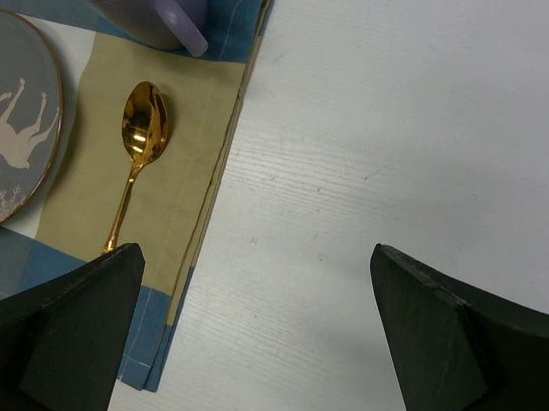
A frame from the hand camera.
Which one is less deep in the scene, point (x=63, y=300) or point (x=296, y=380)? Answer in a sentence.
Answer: Point (x=63, y=300) is in front.
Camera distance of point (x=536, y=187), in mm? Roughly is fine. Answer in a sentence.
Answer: It's about 277 mm away.
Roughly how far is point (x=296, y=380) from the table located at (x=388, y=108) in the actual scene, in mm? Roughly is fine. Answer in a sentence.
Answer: That's roughly 213 mm.
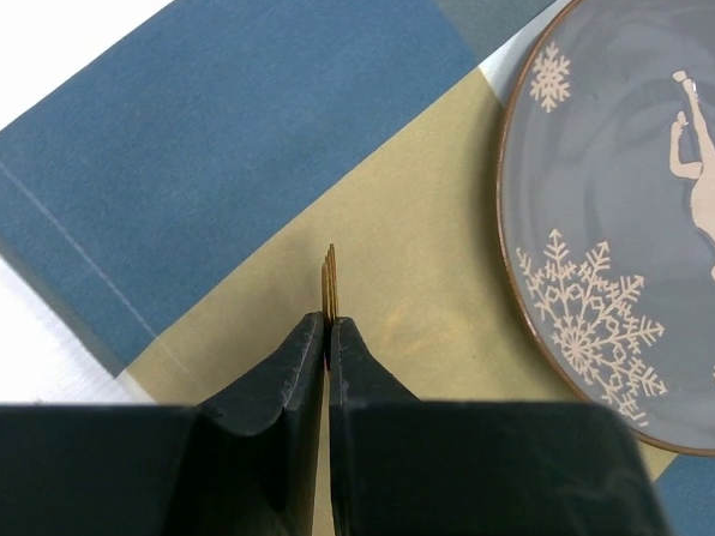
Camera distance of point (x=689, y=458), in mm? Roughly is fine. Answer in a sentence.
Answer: It's about 216 mm away.
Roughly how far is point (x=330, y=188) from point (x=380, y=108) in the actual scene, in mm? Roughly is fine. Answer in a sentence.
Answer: That's roughly 38 mm.
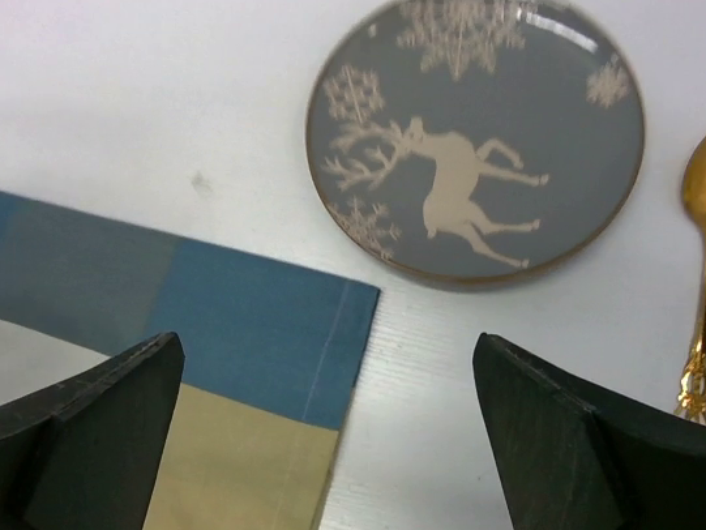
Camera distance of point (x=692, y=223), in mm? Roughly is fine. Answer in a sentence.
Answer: It's about 325 mm away.
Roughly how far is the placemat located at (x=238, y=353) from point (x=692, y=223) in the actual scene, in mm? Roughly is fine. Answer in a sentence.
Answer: That's roughly 295 mm.
